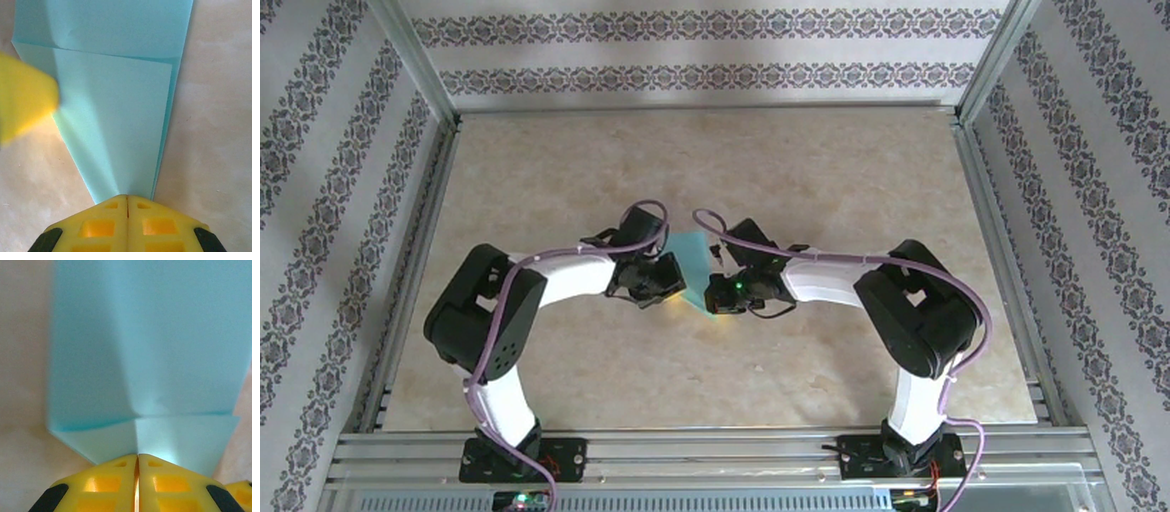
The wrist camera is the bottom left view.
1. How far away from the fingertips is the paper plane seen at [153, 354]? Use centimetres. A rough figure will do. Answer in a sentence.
Distance from the claw tips to the paper plane seen at [153, 354] is estimated at 5 centimetres.
